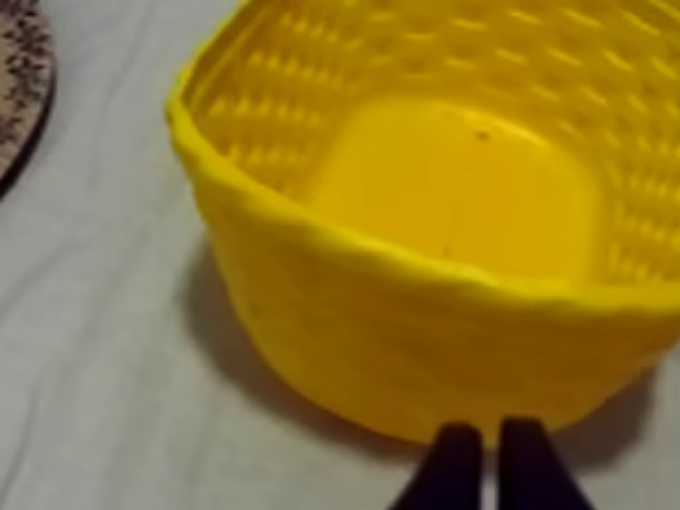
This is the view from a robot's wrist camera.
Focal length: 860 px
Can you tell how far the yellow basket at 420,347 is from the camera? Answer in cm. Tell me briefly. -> I'd estimate 22.7 cm.
